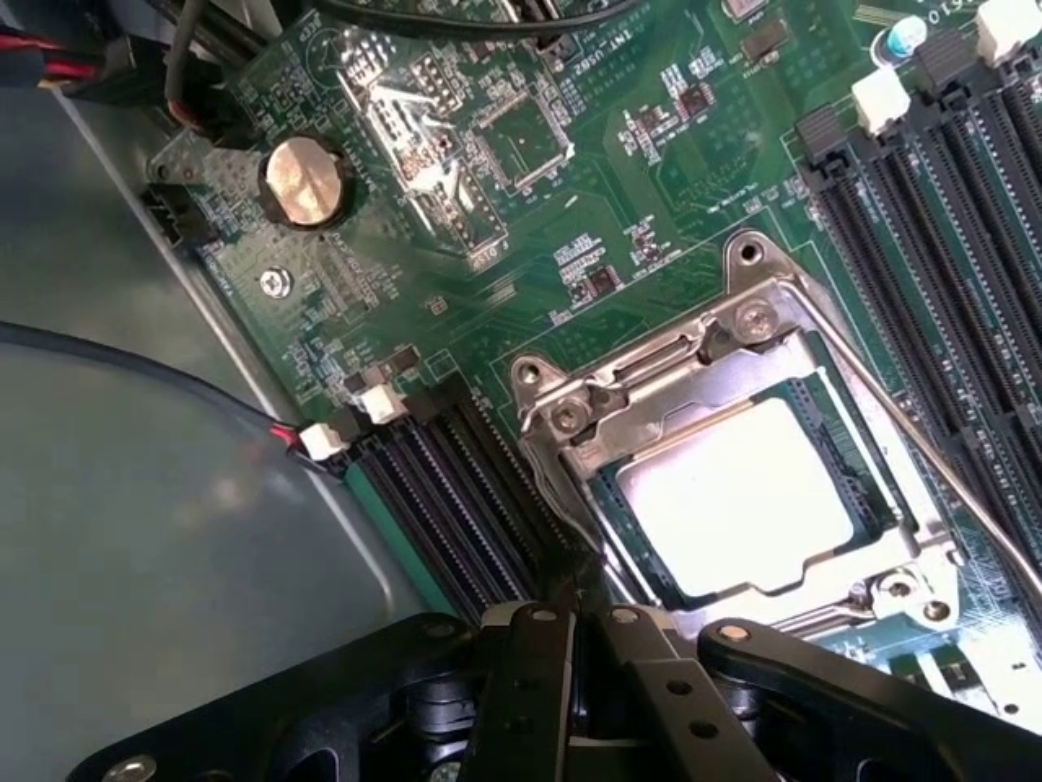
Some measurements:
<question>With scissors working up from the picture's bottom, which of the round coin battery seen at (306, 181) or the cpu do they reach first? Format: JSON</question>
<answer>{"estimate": "the cpu"}</answer>
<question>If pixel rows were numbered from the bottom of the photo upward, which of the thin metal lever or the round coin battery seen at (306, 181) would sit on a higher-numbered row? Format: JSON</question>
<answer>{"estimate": "the round coin battery"}</answer>
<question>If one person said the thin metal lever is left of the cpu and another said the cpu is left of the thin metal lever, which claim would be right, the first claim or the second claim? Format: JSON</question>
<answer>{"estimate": "the second claim"}</answer>
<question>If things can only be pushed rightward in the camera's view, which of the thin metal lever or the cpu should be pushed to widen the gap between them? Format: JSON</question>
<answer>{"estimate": "the thin metal lever"}</answer>
